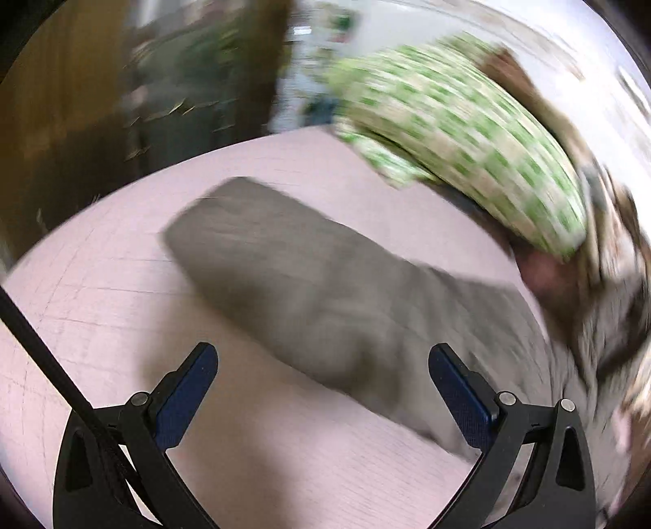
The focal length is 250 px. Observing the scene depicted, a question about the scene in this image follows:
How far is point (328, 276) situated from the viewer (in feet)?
0.71

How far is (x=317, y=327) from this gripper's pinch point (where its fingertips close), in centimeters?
5.5

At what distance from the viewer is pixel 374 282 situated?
0.736 feet

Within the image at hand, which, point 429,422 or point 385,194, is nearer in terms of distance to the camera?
point 429,422

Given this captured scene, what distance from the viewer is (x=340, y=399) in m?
0.17

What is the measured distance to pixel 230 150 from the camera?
36.0 cm

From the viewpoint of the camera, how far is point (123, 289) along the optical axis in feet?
0.54

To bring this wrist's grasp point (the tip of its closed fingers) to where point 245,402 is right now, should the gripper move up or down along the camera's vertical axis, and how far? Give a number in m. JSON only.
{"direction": "down", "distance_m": 0.053}

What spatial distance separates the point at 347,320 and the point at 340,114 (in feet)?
1.33

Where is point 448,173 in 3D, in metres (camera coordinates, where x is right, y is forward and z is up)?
(0.206, 0.354, 0.162)

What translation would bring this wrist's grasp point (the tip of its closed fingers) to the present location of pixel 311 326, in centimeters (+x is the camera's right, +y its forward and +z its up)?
(-0.9, 5.4, -0.6)

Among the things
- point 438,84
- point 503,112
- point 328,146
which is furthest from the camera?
point 328,146

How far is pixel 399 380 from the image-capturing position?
0.535ft

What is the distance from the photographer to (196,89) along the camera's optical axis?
1.601 ft

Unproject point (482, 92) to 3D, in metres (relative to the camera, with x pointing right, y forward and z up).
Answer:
(0.267, 0.278, 0.301)

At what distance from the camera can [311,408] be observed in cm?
15.6

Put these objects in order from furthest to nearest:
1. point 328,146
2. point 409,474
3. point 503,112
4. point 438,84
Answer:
point 328,146, point 438,84, point 503,112, point 409,474

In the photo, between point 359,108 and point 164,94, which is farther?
point 164,94

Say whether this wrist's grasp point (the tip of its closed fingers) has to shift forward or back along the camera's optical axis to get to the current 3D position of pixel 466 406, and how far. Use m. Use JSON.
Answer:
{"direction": "back", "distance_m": 0.061}

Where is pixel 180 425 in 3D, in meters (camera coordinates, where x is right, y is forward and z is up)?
(-0.051, 0.066, -0.055)

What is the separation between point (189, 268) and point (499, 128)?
443 millimetres

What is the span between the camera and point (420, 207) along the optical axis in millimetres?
372

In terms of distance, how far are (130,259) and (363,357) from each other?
8.82 inches

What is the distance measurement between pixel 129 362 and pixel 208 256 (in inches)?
4.20

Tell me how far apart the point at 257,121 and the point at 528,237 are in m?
0.82

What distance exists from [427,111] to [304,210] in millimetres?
271

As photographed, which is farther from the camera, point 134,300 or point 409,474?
point 134,300
